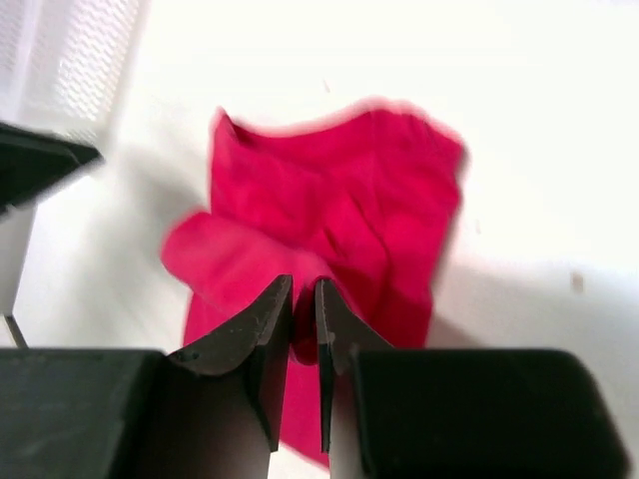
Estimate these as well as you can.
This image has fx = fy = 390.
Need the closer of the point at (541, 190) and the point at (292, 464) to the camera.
That's the point at (541, 190).
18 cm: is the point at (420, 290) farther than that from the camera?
Yes.
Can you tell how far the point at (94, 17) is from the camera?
Close to 45.3 cm.
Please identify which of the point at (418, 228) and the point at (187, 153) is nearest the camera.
The point at (418, 228) is closer.
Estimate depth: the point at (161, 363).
3.7 cm or so.
